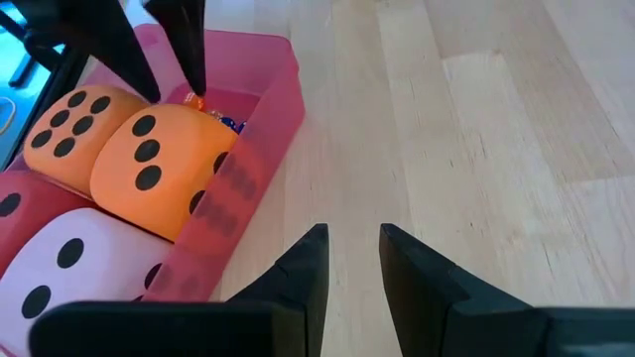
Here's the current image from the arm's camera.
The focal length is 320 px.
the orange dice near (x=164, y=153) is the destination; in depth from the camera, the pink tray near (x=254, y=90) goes closer
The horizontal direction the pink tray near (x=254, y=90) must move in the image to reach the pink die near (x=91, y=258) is left.
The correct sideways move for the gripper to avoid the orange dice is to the right.
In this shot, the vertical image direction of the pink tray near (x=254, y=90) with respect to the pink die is up.
